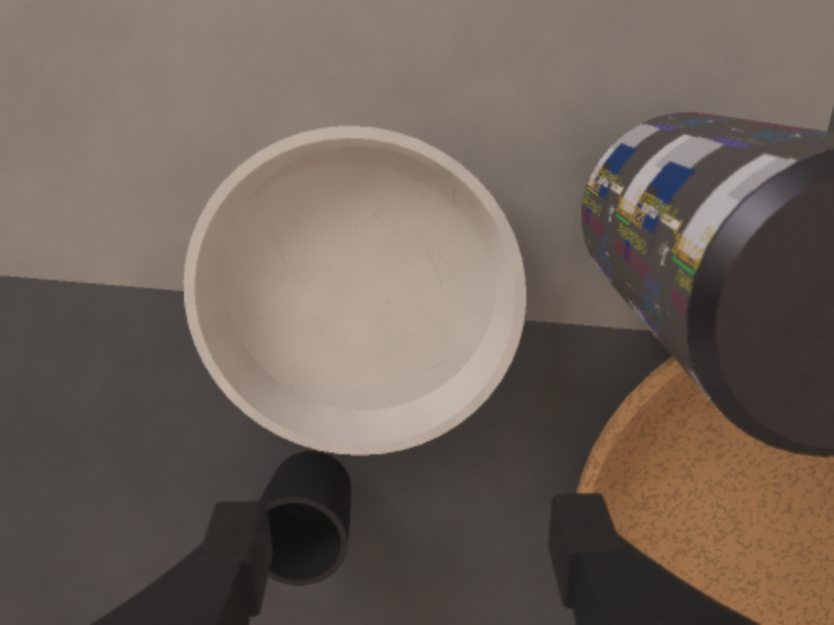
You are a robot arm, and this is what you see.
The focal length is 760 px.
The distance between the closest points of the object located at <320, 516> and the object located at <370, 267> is 13mm.
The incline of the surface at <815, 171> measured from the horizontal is 45 degrees.
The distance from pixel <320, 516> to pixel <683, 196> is 193mm.
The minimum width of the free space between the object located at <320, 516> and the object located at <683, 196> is 121mm.
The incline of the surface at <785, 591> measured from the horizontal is 0 degrees.
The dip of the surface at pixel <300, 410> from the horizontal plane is 76 degrees.
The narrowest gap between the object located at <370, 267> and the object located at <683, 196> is 24mm.
